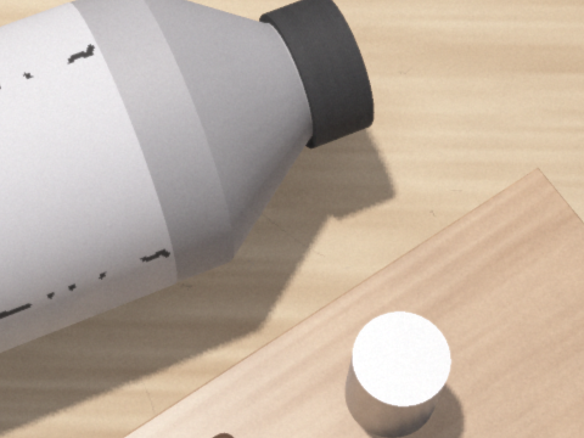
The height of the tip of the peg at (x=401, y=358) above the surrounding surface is 2.3 cm.
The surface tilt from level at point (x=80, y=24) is 27 degrees.
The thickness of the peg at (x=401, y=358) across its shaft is 1.9 cm.
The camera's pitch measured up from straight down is 23 degrees.
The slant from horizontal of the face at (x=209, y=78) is 38 degrees.
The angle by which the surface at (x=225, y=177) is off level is 60 degrees.
